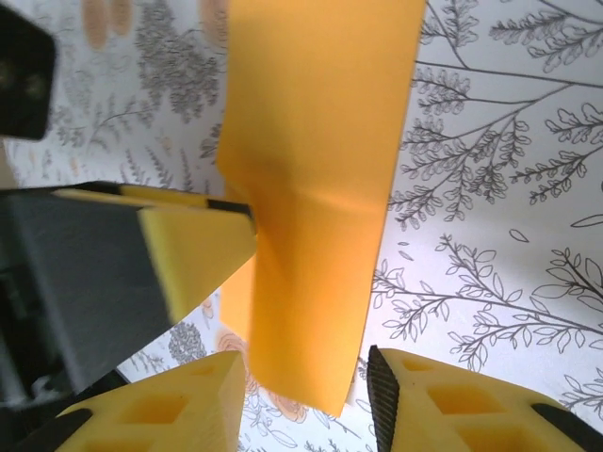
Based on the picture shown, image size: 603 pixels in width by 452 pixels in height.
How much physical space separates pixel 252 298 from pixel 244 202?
53mm

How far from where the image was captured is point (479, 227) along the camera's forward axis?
0.115 meters

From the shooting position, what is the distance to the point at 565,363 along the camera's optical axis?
106 mm

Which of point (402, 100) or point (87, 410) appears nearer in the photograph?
point (87, 410)

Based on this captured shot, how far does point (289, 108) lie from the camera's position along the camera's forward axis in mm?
155

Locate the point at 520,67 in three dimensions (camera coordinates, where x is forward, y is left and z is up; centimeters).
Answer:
(9.8, -5.9, 4.3)

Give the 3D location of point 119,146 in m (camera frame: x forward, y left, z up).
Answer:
(0.269, 0.136, 0.058)

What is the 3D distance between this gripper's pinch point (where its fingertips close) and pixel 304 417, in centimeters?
11.8

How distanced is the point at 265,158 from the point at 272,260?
0.162 ft

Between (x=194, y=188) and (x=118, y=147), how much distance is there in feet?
0.327

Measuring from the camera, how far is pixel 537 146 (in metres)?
0.100

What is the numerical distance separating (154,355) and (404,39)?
0.990 ft

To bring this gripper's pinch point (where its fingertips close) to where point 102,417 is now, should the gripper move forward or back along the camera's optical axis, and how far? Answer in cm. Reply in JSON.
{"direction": "back", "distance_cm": 3.3}

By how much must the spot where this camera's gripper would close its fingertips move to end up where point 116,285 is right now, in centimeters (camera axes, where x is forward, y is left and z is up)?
(1.2, 5.5, 1.8)

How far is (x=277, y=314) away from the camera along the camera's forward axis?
18.9 centimetres

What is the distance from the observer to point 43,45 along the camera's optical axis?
0.464 feet

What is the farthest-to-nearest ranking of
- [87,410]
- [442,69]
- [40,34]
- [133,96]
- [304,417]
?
[133,96], [304,417], [40,34], [442,69], [87,410]

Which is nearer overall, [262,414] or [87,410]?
[87,410]

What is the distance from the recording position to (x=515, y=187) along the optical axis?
10.5cm

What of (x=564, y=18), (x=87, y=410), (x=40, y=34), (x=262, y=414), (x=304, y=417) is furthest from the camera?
(x=262, y=414)

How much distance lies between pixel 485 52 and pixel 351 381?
0.451 feet

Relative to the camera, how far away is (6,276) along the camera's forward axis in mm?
104

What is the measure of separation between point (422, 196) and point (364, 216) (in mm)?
25

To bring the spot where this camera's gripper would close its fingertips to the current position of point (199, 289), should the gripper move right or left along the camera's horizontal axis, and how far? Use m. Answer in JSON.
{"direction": "left", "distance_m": 0.034}

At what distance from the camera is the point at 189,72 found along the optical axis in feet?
0.638

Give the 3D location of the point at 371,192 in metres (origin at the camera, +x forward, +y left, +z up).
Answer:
(0.137, -0.025, 0.012)

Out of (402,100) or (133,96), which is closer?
(402,100)
